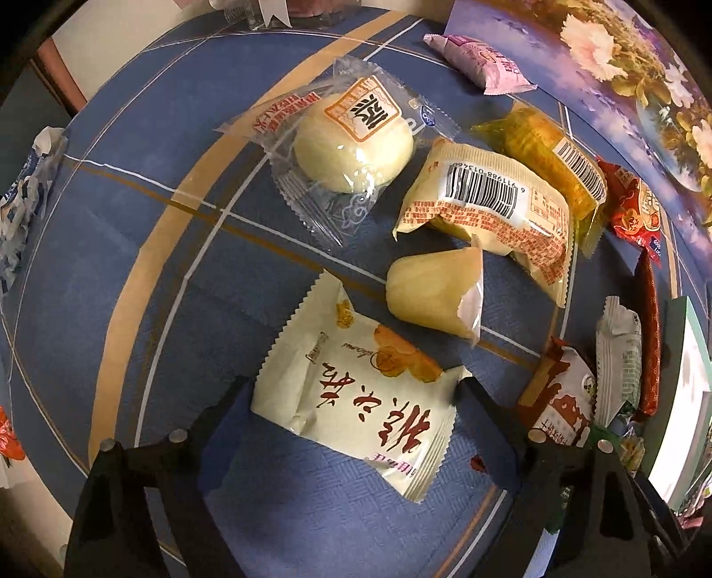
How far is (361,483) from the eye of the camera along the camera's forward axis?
10.8 cm

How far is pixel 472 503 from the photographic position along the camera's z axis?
4.19 inches

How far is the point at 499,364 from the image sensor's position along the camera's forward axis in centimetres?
12.1

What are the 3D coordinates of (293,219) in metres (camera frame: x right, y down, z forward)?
(-0.031, -0.043, 0.131)

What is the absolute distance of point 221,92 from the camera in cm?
15.2

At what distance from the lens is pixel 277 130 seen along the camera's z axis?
0.096 m

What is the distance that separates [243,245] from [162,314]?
0.058 meters

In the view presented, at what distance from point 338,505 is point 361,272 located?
114mm

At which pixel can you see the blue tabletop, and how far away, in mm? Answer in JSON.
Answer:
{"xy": [170, 266], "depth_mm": 123}

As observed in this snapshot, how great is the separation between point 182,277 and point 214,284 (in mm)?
21

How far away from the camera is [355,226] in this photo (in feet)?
0.404

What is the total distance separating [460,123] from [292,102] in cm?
12.4

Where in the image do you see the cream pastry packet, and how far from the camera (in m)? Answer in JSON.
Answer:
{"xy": [356, 400], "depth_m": 0.102}

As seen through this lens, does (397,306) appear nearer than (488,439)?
No

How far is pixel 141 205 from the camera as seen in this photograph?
13.0 cm

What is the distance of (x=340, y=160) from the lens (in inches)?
4.00

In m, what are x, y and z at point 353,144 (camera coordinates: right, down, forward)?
(-0.001, -0.066, 0.098)

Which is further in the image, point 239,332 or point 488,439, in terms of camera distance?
point 239,332

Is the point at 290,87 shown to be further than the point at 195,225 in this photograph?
Yes
